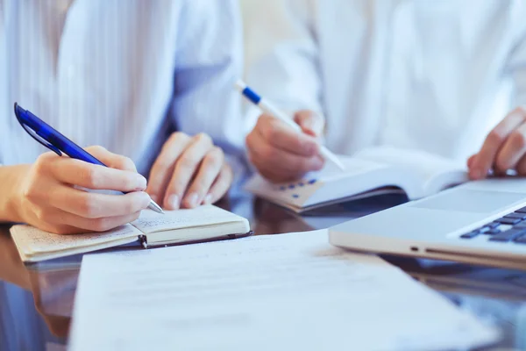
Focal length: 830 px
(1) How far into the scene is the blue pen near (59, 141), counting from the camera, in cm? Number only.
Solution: 57.8
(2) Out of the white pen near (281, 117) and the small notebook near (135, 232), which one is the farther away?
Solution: white pen
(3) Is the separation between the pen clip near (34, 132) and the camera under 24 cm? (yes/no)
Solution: No.
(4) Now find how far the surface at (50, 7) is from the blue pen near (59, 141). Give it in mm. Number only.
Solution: 338
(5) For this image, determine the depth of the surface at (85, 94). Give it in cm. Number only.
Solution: 89.6
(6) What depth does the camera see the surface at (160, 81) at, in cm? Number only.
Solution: 91.1
